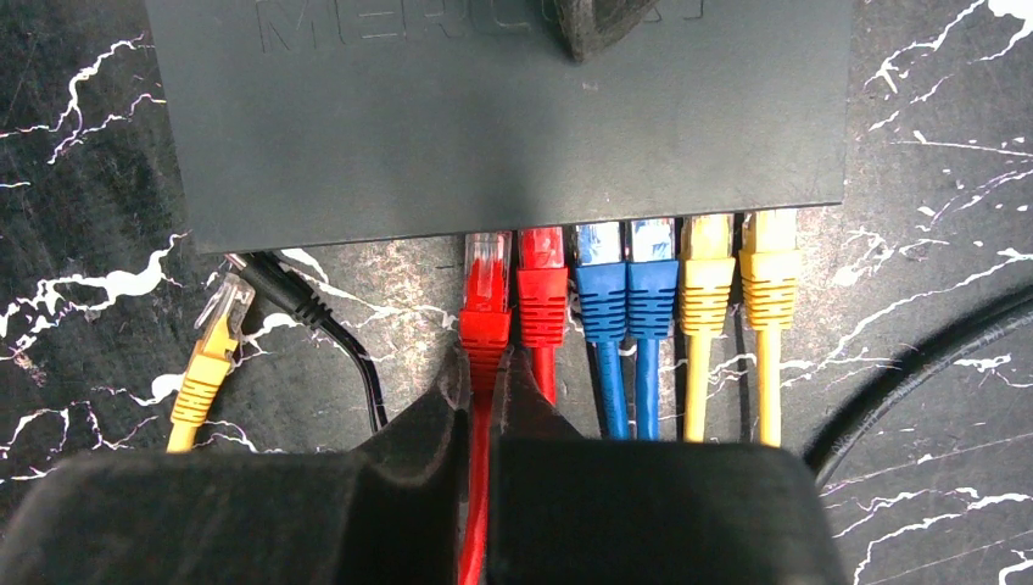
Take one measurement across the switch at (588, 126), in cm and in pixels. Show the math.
Actual span ≈ 15.6 cm
Opposite edges: (172, 126), (844, 126)
Span in pixels = 844 − 172 = 672 px
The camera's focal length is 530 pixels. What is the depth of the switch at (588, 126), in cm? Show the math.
Distance from the camera = focal length × actual span / span in pixels = 530 × 15.6 / 672 = 12.3 cm
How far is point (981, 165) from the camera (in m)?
0.149
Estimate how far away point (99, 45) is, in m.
0.141
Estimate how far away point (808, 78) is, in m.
0.119
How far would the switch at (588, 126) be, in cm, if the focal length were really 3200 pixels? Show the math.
Distance from the camera = focal length × actual span / span in pixels = 3200 × 15.6 / 672 = 74.3 cm
